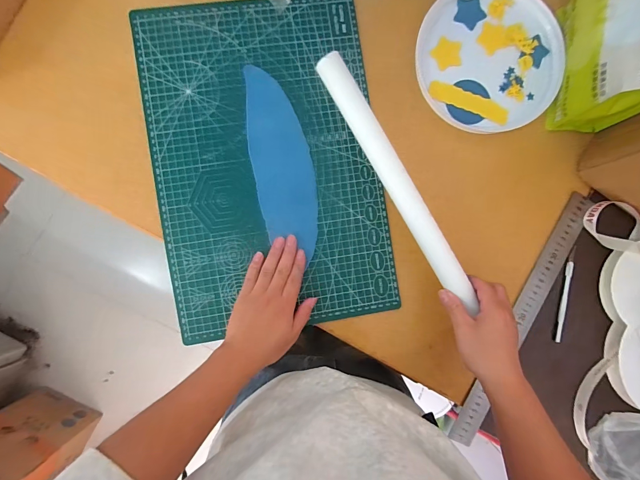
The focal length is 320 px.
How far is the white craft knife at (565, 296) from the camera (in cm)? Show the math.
Edge pixels: (572, 250), (556, 343)
Physical size parallel to the image plane ≈ 14.1 cm
Apparent size = √((572 − 556)² + (343 − 250)²) = 94 px
Distance = focal length × physical size / apparent size = 320 × 14.1 / 94 = 48.0 cm
